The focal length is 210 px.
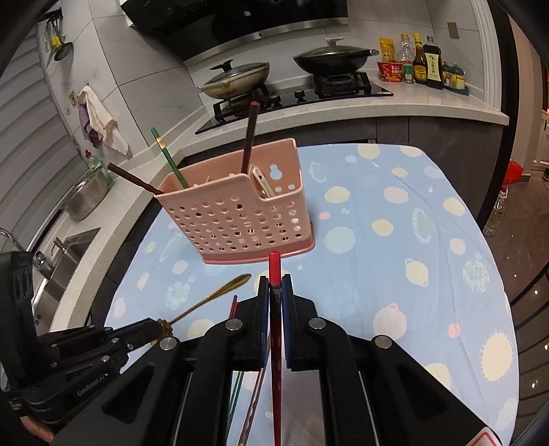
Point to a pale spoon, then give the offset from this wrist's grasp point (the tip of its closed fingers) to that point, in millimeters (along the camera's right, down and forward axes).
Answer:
(263, 182), offset (-18, -101, 150)

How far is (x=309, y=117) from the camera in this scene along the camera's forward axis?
57.0 cm

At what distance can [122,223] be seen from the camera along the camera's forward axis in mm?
438

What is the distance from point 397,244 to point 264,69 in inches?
32.94

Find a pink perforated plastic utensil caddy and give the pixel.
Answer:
[237,220]

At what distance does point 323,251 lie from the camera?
29.5 centimetres

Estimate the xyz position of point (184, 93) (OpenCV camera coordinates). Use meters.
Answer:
(-0.495, -0.740, 0.893)

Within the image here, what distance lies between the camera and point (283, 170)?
0.273 meters

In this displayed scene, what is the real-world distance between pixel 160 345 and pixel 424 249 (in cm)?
31.2

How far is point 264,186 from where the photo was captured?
275mm

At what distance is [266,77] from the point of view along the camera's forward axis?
0.745 metres

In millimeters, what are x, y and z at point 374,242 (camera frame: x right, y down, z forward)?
(141, 17, 279)

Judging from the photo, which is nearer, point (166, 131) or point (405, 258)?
point (405, 258)

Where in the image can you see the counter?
(452, 104)

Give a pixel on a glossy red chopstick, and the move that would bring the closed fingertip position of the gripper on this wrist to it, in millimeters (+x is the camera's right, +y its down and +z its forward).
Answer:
(275, 271), offset (-2, -13, -6)

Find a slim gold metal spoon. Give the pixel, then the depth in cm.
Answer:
[209,300], 28.6 cm

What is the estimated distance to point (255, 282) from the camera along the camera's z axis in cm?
29.0

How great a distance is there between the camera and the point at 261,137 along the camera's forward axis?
64.3cm

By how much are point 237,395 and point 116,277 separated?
0.425m

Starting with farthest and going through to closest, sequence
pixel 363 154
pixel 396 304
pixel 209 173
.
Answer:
pixel 363 154
pixel 209 173
pixel 396 304

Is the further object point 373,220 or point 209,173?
point 373,220

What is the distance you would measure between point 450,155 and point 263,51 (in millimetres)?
1025

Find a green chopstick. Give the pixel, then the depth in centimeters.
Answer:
(168, 158), 26.5 centimeters
